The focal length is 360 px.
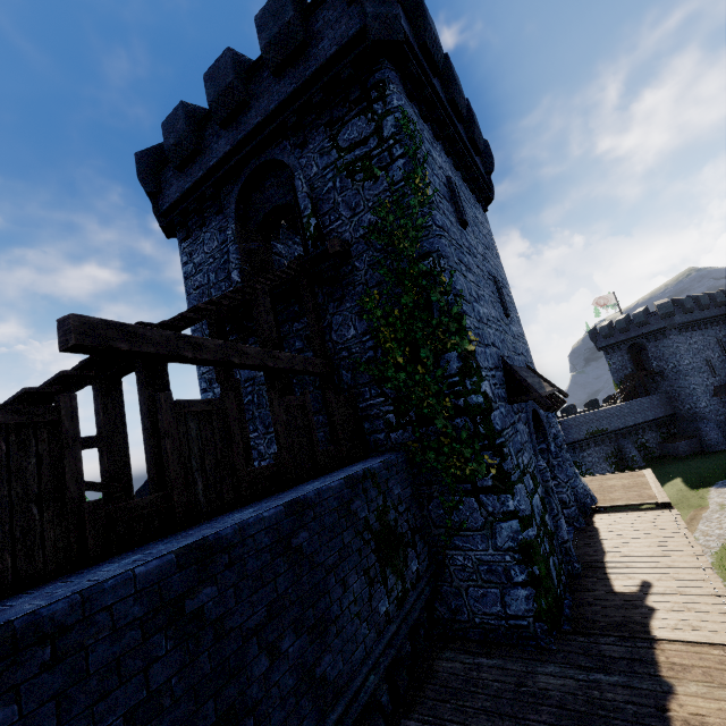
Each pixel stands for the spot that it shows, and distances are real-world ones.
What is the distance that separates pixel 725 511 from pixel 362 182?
31.0 meters

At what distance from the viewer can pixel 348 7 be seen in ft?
30.8

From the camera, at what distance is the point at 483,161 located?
1745 cm

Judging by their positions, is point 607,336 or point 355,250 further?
point 607,336

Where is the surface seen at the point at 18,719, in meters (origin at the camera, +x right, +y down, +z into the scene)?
(-2.12, 2.19, 2.23)

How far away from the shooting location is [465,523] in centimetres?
782

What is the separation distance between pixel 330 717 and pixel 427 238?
8.52 metres

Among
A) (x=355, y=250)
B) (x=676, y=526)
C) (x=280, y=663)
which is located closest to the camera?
(x=280, y=663)

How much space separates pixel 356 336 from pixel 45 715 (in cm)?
798

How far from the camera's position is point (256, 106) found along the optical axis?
36.7 ft

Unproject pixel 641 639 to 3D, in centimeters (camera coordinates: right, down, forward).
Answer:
(492, 488, 641)

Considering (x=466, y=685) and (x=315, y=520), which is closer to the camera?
(x=315, y=520)

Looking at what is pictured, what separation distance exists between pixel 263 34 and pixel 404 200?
6804 millimetres

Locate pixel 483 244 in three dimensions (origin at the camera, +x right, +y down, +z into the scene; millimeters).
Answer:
(4576, -4490, 13750)

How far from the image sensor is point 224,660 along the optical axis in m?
3.43

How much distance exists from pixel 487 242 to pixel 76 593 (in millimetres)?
15475

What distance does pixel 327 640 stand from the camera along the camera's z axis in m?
4.64

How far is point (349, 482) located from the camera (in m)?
6.11

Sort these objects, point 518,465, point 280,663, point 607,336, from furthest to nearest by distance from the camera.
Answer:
point 607,336 → point 518,465 → point 280,663

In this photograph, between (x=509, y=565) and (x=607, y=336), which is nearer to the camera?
(x=509, y=565)

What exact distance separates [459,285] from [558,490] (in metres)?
8.58

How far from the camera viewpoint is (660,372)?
43.7 m

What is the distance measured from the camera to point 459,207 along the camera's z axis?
1084cm
